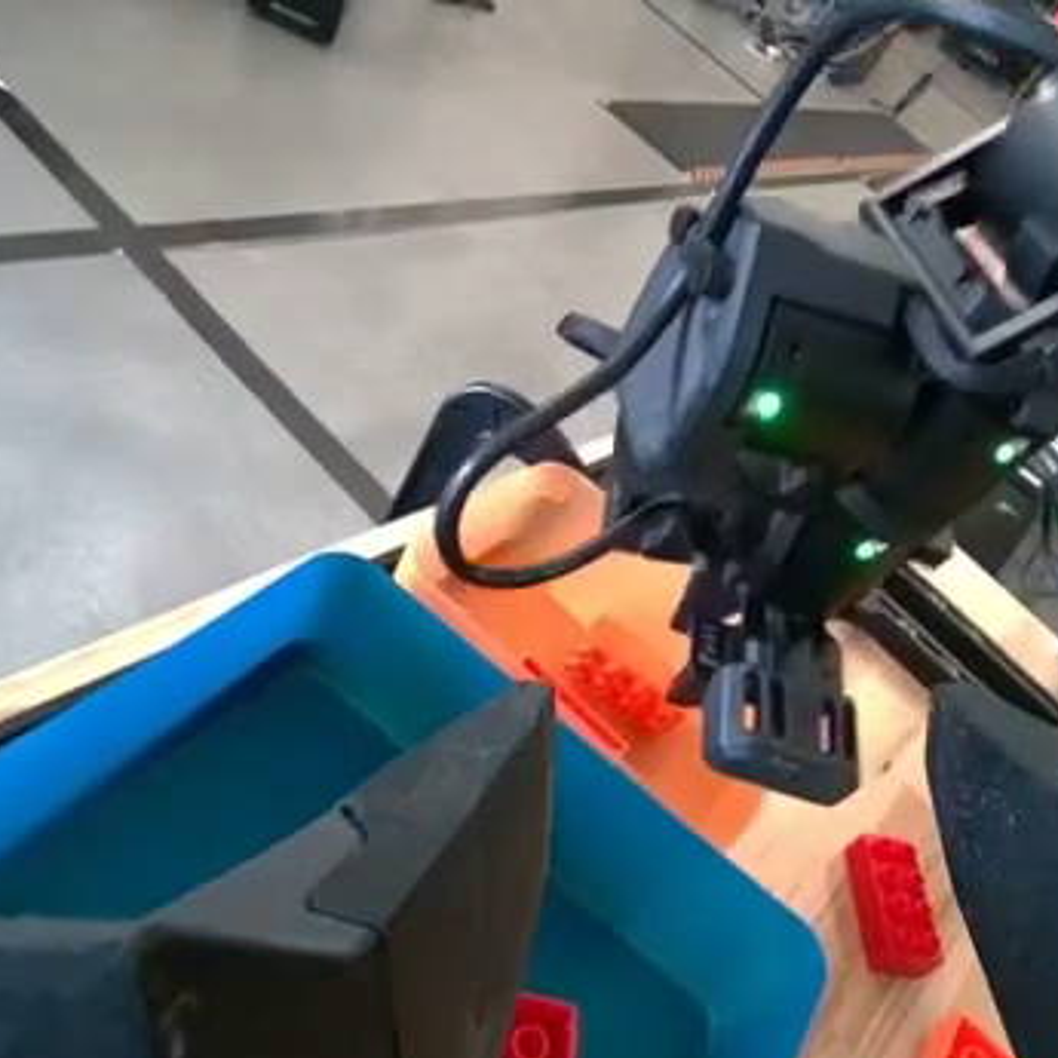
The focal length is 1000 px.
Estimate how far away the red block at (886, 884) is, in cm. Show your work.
Physical size: about 6.7 cm
Edges: (874, 835), (909, 975)
Size in the image = sqrt((909 - 874)^2 + (975 - 835)^2) = 144 px
Distance from the camera = focal length * physical size / size in the image = 1000 * 6.7 / 144 = 46.5 cm
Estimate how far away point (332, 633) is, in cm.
42.1
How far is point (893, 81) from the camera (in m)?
5.67
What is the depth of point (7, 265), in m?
1.82
